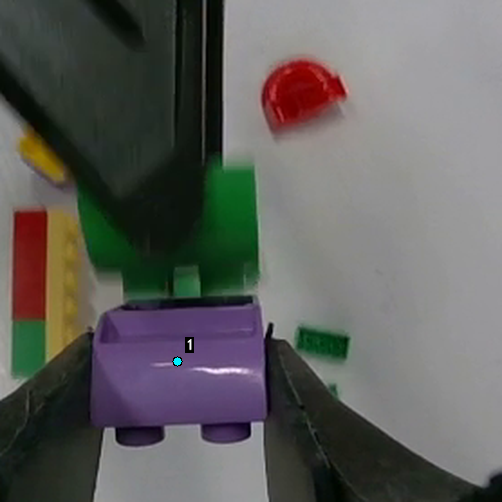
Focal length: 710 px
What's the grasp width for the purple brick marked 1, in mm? ~31 millimetres
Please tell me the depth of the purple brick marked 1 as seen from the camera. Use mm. ~126 millimetres
